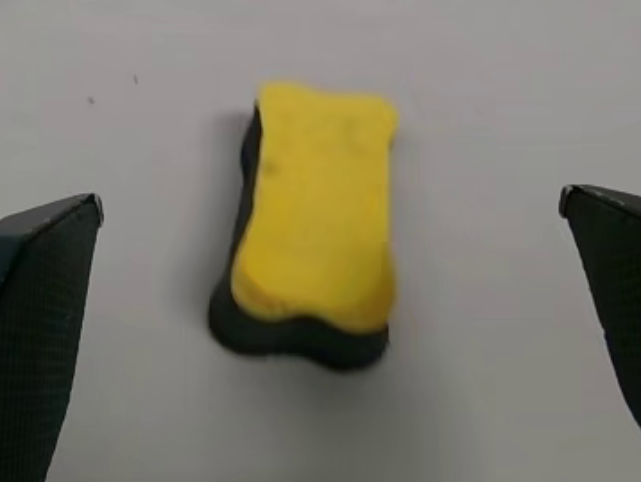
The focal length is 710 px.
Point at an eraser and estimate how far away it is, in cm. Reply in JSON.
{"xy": [310, 230], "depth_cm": 14.4}
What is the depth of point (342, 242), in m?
0.143
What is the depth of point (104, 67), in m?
0.195
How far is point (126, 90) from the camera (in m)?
0.189
